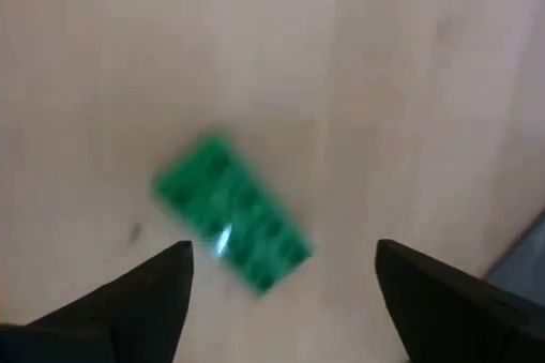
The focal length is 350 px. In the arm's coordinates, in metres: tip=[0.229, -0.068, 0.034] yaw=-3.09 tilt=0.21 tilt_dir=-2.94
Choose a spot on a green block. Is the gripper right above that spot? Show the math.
Green block: pixel (209, 187)
Where the gripper would land: (266, 227)
Gap right in the image ≈ -0.020 m
Gap up in the image ≈ 0.016 m
Image right, in the arm's axes = (cos(yaw), sin(yaw)) = (cos(-3.09), sin(-3.09)) = (-0.999, -0.052)
Image up, in the arm's axes = (-sin(yaw), cos(yaw)) = (0.052, -0.999)
Move = gap right × image right + gap up × image up = -0.020 × (-0.999, -0.052) + 0.016 × (0.052, -0.999) = (0.021, -0.015) m
New position = tip + move = (0.229, -0.068) + (0.021, -0.015) = (0.250, -0.083) m
Distance to move = √(0.021² + (-0.015)²) = 0.026 m
Lined up (within 0.02 m)? 0.026 ≥ 0.02, so no
